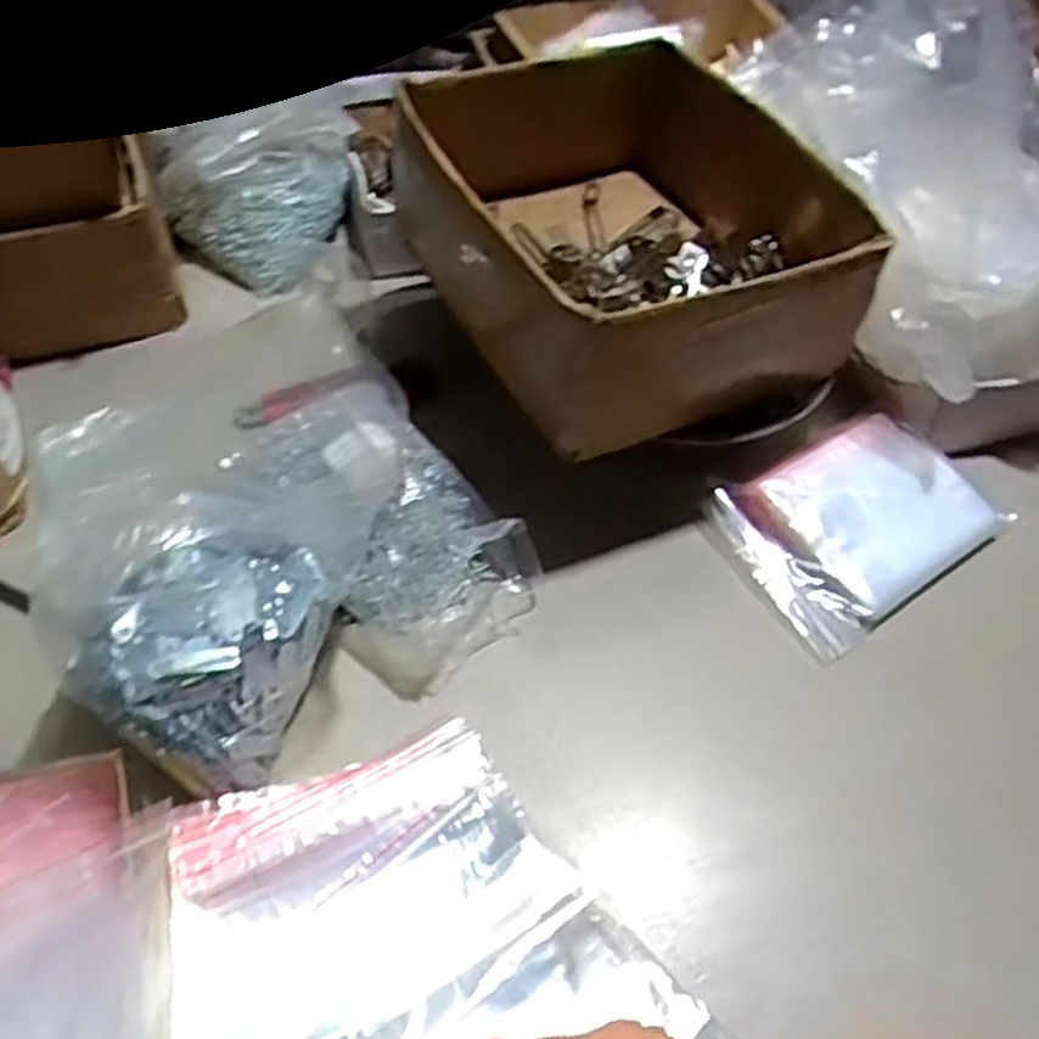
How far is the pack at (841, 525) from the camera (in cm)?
70.0
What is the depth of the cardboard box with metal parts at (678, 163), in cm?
71.0
